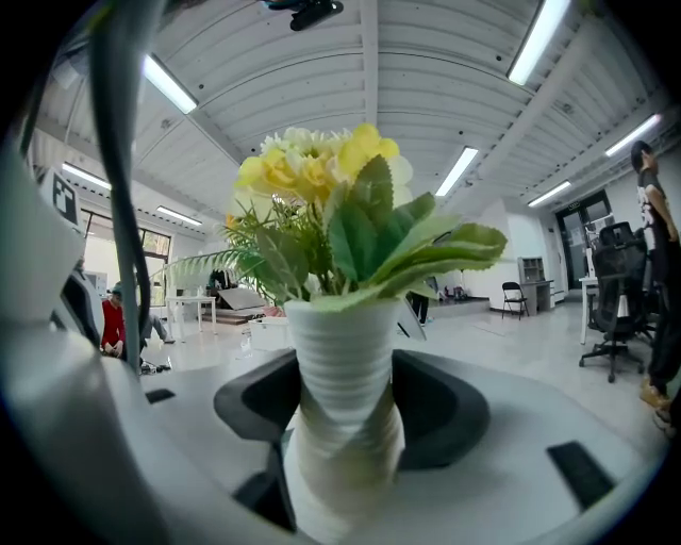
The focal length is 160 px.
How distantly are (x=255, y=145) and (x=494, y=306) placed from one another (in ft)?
19.97

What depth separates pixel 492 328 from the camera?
7.201 ft

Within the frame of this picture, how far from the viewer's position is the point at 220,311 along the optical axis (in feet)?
13.22

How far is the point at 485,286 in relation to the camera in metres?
3.64

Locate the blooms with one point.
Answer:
(319, 160)

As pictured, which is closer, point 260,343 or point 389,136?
point 260,343

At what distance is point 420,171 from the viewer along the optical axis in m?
2.49

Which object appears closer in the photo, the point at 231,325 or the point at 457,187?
the point at 457,187

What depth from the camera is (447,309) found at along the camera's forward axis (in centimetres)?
372.5

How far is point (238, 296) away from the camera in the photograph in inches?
198.03

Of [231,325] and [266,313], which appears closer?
[266,313]

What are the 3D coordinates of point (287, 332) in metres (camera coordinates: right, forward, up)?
(-0.391, 1.008, -0.408)

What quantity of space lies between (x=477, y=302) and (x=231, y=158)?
5.99 metres

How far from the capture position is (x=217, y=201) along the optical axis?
9.620ft

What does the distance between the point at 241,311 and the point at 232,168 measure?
12.963ft

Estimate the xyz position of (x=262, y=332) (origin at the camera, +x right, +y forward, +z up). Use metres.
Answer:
(-0.605, 1.045, -0.438)

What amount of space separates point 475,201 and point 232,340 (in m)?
6.05

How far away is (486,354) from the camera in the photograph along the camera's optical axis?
4.579 feet
